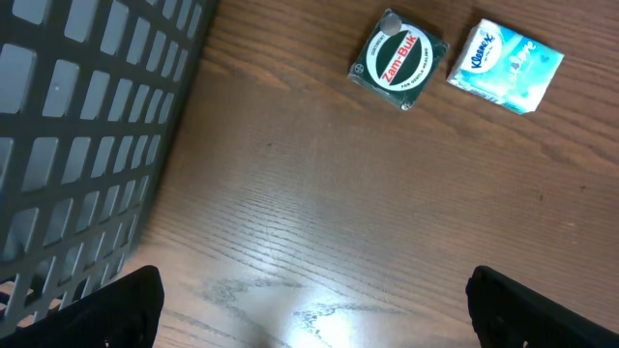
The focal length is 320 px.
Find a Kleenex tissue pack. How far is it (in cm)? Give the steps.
Pixel: (506, 67)
Edge pixels: (464, 47), (545, 88)
Size in the image = √((545 − 464)² + (88 − 47)²) = 91 px
Real size ≈ 7.5 cm
Depth = focal length × real size / size in the image = 320 × 7.5 / 91 = 26.4 cm
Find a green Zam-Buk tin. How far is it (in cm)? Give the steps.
Pixel: (394, 67)
Edge pixels: (378, 93), (417, 28)
Size in the image = √((417 − 378)² + (93 − 28)²) = 76 px
Real size ≈ 6.2 cm
Depth = focal length × real size / size in the image = 320 × 6.2 / 76 = 26.1 cm
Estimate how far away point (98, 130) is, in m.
0.176
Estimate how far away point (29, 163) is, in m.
0.138
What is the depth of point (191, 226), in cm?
31.7
